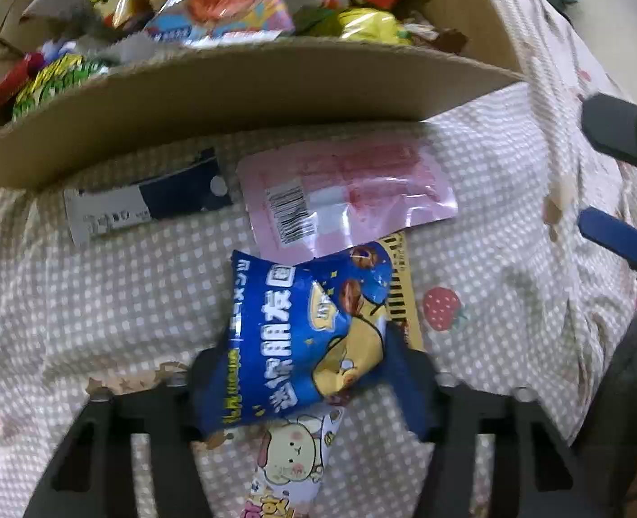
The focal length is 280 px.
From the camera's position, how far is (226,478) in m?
0.09

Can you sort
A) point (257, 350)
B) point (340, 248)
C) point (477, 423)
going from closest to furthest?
point (477, 423)
point (257, 350)
point (340, 248)

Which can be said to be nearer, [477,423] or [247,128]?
[477,423]

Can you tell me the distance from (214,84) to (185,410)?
0.330 ft

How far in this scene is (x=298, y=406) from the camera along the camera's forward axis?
9.0 centimetres

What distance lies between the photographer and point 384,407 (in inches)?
4.28

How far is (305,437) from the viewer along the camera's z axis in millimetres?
95

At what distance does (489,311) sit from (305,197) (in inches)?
4.40

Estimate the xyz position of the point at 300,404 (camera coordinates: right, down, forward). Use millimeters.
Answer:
(-6, 52, 90)

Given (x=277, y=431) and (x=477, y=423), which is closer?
(x=477, y=423)

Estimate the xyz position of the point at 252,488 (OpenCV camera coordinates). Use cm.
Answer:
(-2.7, 9.8, 8.6)

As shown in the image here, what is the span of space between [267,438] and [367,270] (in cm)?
7.9

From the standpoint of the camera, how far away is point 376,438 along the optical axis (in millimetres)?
104

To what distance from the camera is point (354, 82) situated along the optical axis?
0.09 meters

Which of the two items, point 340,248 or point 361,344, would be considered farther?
point 340,248

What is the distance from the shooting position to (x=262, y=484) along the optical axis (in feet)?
0.28

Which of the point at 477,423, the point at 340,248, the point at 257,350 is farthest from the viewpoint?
the point at 340,248

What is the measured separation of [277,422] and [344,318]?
50 mm

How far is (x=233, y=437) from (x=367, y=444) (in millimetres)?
59

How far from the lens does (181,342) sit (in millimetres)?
101

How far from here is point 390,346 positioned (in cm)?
9.6

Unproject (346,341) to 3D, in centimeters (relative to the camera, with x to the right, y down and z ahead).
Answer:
(1.0, 2.9, 9.6)
